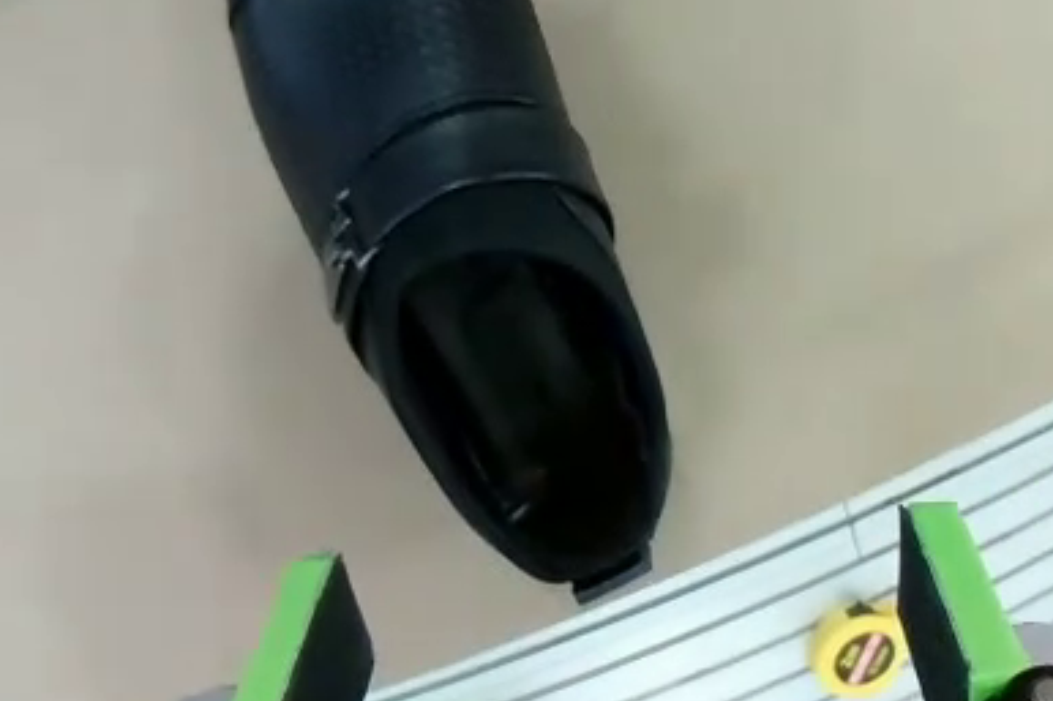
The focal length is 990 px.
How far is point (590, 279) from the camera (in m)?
0.24
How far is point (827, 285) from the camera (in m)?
0.36
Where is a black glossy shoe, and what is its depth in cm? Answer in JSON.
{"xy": [429, 154], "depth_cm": 24.5}
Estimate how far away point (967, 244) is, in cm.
36.6
